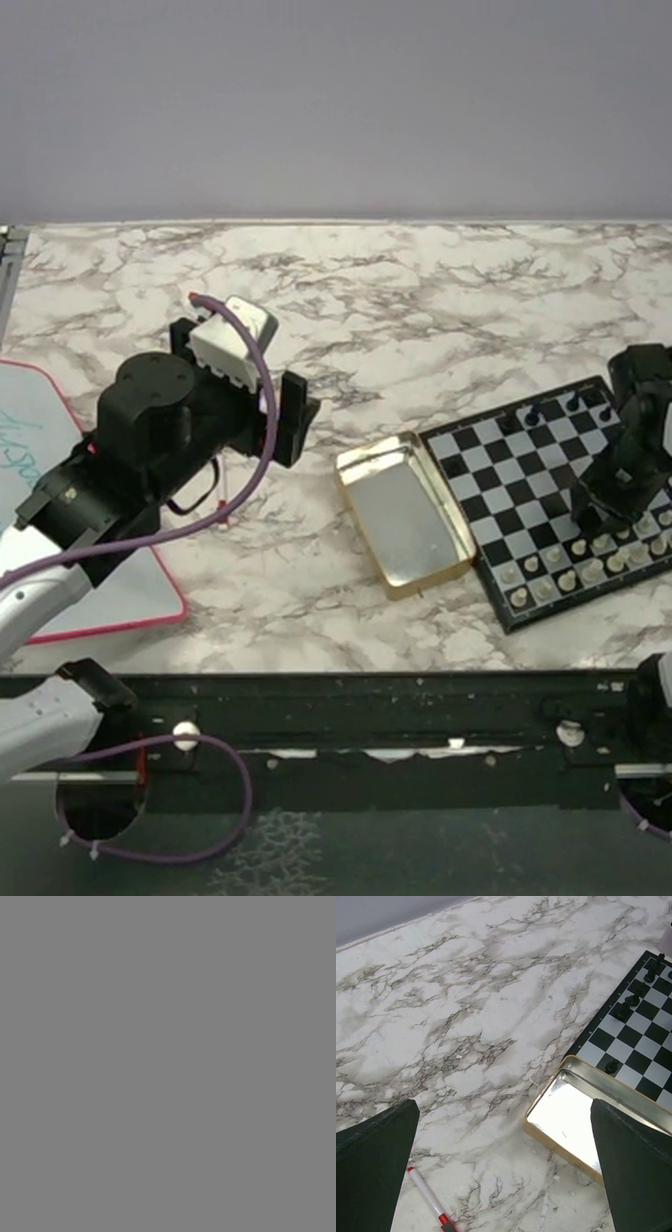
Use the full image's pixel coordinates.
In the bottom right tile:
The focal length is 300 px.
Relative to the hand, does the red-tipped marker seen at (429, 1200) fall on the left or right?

left

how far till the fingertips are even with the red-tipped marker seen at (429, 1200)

approximately 3.3 centimeters

